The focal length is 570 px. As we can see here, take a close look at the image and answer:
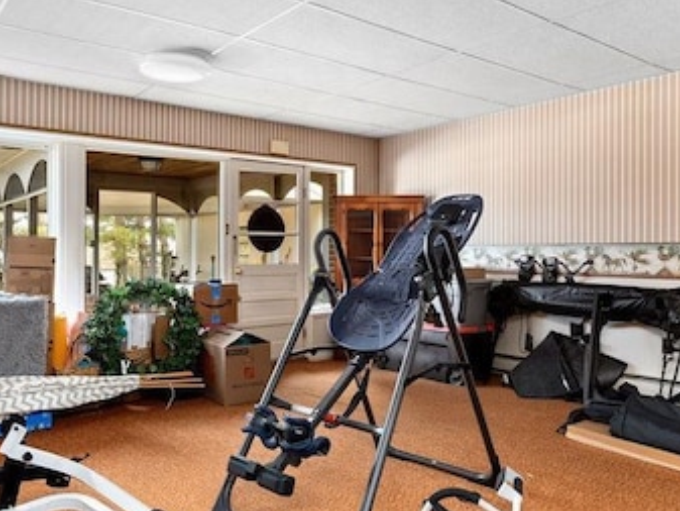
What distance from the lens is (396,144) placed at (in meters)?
6.64

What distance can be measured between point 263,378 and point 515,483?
8.10ft

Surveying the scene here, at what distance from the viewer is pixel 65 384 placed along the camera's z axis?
2.56 metres

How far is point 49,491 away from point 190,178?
15.1 ft

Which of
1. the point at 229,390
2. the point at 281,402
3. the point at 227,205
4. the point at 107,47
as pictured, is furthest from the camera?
the point at 227,205

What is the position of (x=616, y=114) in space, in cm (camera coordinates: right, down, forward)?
(219, -113, 482)

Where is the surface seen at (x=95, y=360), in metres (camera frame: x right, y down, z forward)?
(-1.85, 0.79, 4.10)

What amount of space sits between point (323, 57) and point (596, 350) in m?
2.72

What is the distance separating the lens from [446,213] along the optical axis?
2.88 metres

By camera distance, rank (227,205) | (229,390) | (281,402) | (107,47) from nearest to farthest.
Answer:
(281,402) → (107,47) → (229,390) → (227,205)

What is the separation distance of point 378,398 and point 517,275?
1.85m

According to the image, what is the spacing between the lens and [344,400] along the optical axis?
4505 millimetres

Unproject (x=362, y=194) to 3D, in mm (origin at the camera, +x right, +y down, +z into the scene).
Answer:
(219, -679, 6495)

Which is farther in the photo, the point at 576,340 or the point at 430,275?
the point at 576,340

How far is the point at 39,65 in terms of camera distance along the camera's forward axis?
12.8ft

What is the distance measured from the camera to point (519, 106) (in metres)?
5.32

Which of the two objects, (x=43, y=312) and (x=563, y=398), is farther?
(x=563, y=398)

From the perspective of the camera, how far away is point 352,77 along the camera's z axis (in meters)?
4.36

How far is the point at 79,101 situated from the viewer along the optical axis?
4548 millimetres

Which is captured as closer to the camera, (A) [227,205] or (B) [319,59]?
(B) [319,59]

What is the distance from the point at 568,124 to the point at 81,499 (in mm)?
4692

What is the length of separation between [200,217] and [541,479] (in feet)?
14.6

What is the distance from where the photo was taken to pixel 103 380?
8.46 ft
